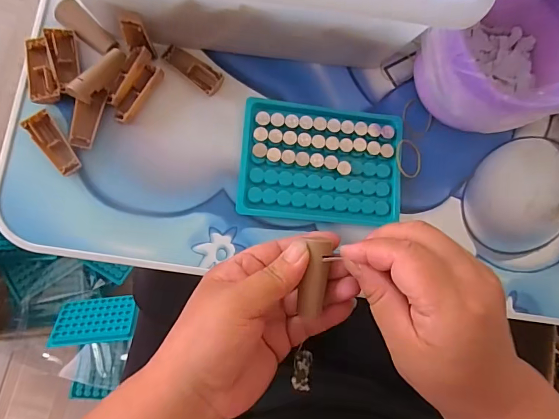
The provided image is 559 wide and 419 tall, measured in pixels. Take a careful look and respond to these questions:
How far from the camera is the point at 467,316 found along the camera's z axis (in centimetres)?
19.2

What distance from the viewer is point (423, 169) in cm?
34.2

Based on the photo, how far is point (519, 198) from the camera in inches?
13.85

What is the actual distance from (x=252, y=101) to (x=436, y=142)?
6.36 inches

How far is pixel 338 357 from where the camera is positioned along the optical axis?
0.353 m

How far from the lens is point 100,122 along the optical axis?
0.305m

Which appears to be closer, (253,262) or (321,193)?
(253,262)

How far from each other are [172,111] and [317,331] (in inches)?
7.95

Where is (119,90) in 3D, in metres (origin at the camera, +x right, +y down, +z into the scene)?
(-0.122, -0.090, 0.303)

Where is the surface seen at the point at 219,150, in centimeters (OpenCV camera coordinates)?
(-4.8, -4.7, 31.9)

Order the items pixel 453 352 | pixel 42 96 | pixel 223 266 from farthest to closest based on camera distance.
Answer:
pixel 42 96 > pixel 223 266 > pixel 453 352

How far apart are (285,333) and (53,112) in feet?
0.781

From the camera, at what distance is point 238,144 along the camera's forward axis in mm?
318

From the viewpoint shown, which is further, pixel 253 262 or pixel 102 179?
pixel 102 179

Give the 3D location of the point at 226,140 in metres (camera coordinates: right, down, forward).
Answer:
(-0.042, -0.055, 0.320)

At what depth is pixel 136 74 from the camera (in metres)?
0.309

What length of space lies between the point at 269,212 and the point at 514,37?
250mm

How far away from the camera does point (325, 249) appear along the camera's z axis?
0.252m

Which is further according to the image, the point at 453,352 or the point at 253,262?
the point at 253,262

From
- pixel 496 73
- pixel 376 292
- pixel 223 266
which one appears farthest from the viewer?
pixel 496 73

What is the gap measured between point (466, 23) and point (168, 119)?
0.222 metres

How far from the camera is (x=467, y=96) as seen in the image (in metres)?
0.274

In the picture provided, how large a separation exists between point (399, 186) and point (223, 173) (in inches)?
5.69
